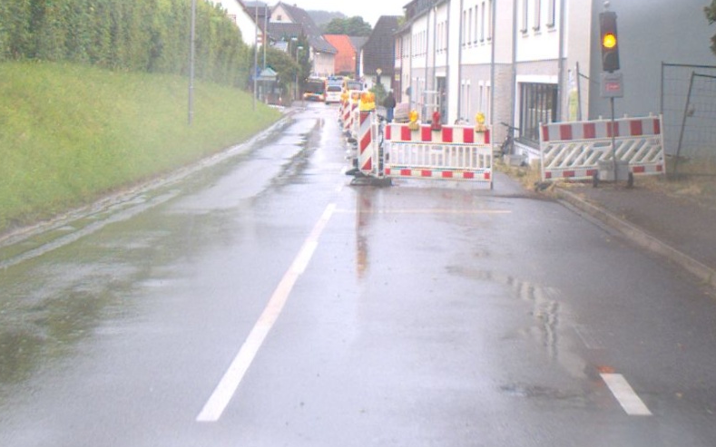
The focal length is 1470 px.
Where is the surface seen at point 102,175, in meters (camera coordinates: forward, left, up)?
(23.95, 4.15, 0.75)

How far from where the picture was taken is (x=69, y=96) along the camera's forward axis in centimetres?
2983

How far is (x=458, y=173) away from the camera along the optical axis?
85.9ft

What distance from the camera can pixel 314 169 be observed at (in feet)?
87.7

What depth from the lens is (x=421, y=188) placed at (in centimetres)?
2476

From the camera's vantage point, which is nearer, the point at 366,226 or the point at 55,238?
the point at 55,238

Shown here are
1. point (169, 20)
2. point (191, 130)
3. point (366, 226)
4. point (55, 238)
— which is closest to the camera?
point (55, 238)

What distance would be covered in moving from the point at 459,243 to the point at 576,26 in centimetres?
872

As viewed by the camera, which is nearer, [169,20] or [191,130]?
[191,130]

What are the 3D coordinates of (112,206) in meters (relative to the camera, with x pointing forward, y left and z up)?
(24.04, 3.99, 0.28)

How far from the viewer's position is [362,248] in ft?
88.8

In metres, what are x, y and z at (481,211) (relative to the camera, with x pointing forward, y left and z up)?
(25.72, -2.17, 0.20)

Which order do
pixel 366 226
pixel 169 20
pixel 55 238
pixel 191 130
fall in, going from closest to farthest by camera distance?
pixel 55 238
pixel 366 226
pixel 191 130
pixel 169 20

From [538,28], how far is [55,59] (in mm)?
12433

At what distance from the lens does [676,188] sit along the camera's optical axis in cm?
2195

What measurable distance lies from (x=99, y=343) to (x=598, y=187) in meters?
14.4

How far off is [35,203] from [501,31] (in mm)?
30173

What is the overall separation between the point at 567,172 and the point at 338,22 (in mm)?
5151

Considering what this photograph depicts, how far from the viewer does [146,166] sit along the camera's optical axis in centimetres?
2791

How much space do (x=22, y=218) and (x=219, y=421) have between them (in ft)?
37.6

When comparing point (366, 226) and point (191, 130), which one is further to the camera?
point (191, 130)

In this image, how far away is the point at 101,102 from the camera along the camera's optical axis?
3240 cm

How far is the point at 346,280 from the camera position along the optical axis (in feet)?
88.1
